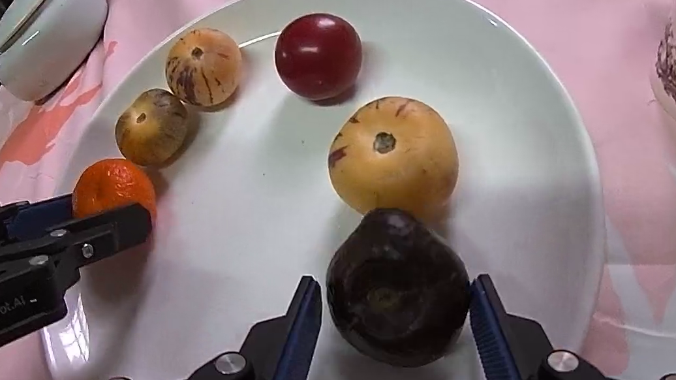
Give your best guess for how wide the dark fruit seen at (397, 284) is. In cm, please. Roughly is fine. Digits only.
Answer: 4
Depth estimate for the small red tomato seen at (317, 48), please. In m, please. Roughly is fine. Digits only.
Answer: 0.16
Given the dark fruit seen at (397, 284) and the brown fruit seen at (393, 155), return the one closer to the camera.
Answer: dark fruit
